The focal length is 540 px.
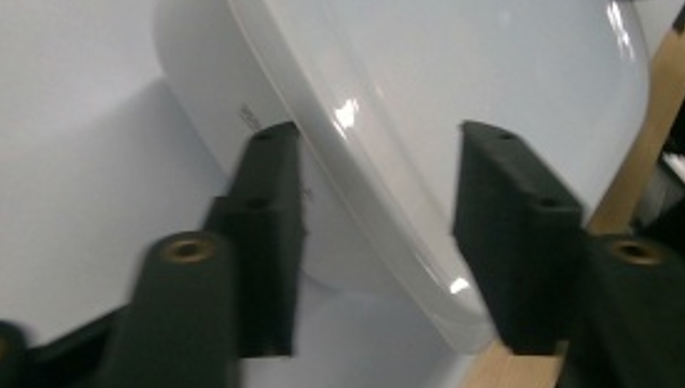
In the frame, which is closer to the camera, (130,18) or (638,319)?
(638,319)

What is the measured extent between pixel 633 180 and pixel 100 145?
26.5cm

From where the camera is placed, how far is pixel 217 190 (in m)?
0.160

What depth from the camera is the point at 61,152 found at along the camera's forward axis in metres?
0.142

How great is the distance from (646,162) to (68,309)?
0.298 metres

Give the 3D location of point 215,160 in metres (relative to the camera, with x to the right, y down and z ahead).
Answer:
(-0.038, -0.010, 0.163)

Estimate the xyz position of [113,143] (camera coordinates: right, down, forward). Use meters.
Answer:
(-0.064, -0.014, 0.150)

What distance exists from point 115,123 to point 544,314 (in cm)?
12.5

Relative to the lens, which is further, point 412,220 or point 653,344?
point 412,220

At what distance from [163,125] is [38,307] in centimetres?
6.0

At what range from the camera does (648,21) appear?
36.4 cm

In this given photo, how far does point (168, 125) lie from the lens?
0.527 feet

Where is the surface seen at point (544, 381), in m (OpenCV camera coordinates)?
(0.080, 0.075, 0.215)

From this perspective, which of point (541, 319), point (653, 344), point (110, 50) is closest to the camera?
point (653, 344)

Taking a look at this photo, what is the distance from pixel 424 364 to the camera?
173mm

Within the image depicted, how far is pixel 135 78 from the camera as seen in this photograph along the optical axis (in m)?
0.161

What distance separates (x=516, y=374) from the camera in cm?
21.0

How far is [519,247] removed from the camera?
7.8 centimetres

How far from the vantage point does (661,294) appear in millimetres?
65

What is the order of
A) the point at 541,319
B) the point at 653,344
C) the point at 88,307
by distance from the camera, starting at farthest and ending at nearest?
the point at 88,307
the point at 541,319
the point at 653,344

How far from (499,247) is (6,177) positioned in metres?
0.119

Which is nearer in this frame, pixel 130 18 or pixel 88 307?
pixel 88 307

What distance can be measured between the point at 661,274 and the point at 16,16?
16.7 cm
